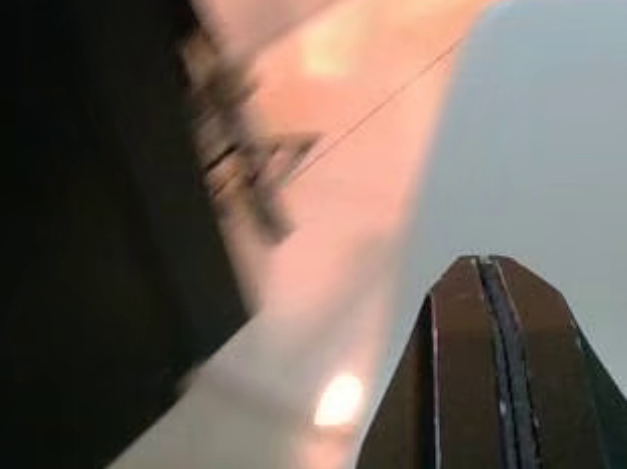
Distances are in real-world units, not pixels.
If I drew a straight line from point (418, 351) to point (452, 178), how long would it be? Approximately 408 millimetres.
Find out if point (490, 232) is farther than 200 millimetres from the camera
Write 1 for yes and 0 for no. 1
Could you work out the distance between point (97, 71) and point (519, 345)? Approximately 948 millimetres.
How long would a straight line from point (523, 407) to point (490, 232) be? Approximately 418 millimetres.
